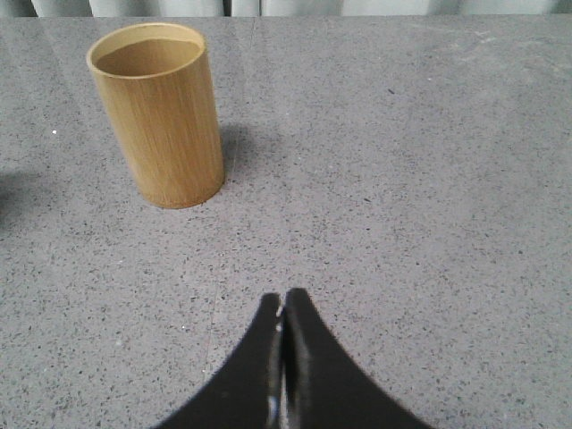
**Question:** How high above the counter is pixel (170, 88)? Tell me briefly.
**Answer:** It's 118mm up.

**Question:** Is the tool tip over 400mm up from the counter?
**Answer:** no

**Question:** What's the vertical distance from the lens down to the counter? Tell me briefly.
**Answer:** It's 284mm up.

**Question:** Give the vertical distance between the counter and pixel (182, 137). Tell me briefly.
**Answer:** It's 76mm up.

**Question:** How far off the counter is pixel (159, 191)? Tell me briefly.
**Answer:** It's 25mm up.

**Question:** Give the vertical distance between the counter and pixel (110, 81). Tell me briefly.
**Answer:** It's 129mm up.

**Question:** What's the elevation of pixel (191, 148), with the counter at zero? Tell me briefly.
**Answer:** It's 62mm up.

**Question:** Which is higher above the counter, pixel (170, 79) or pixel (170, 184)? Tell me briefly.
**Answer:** It's pixel (170, 79).

